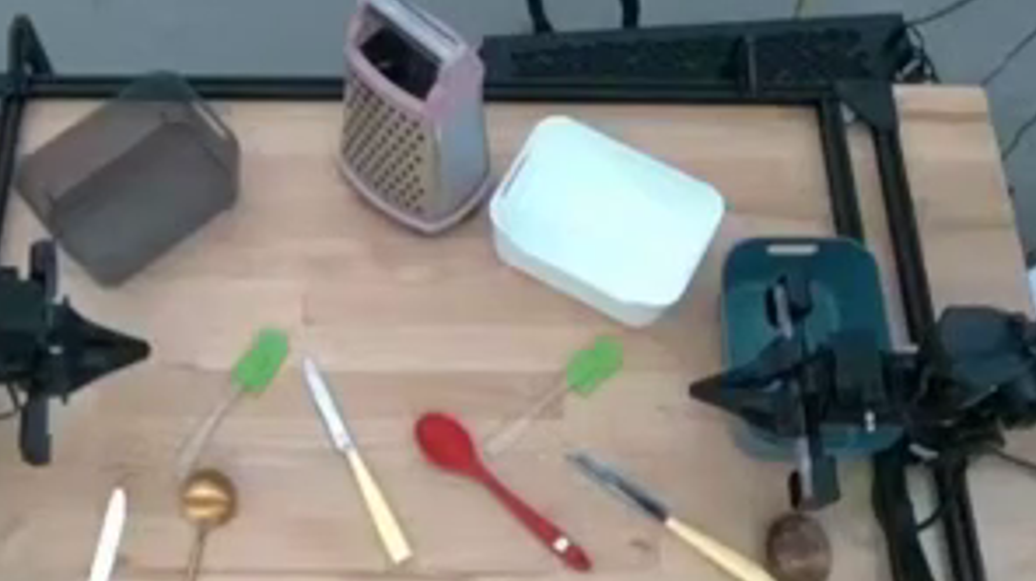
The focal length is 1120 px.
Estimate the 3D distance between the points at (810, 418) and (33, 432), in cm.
58.5
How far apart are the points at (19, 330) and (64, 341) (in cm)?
9.8
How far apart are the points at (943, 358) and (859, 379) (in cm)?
6.2
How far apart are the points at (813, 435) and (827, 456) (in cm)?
2.9
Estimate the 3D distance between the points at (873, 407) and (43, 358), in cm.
62.0
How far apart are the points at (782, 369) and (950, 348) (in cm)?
11.8
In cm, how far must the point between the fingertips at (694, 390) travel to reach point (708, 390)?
1.1
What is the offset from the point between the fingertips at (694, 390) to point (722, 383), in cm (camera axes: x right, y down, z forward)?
2.0, -0.6, -0.6
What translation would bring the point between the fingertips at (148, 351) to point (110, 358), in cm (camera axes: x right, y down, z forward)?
-2.6, 0.4, -2.2
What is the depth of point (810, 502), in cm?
81.6
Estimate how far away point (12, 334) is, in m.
0.82
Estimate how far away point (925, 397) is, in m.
0.84
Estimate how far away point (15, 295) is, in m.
0.83
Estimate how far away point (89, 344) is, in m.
0.92
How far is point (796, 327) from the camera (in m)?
0.88
